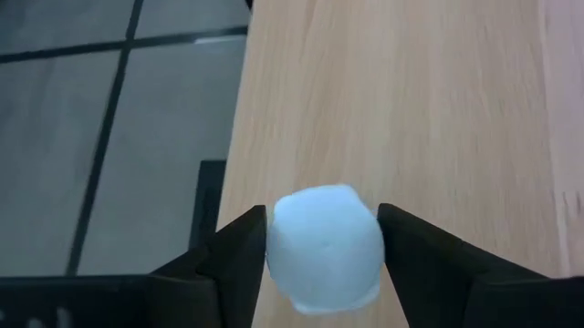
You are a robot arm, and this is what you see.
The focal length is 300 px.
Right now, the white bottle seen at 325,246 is 2 centimeters from the gripper tips.
